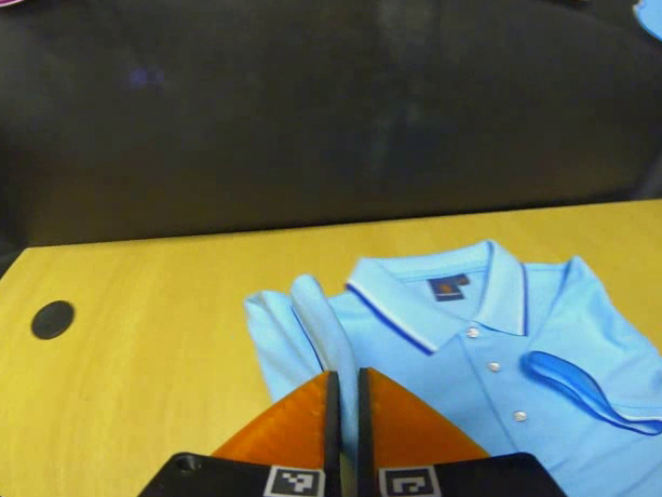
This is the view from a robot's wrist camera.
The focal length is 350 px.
### Does pixel (518, 319) lie farther from the camera than pixel (216, 442)?
yes

### Between pixel (496, 358) and pixel (365, 268), what's the distance? (in inches)
5.4 inches

### How far into the scene is pixel (483, 121), counting from the camera? (in inches)
11.8 inches

### Is pixel (529, 245) or pixel (496, 358) the nearer one?
pixel (496, 358)

### Camera-to-pixel (217, 284) range? (in inches)
11.4 inches

### What distance is pixel (365, 268) from the camera at? (in inches)
11.6 inches

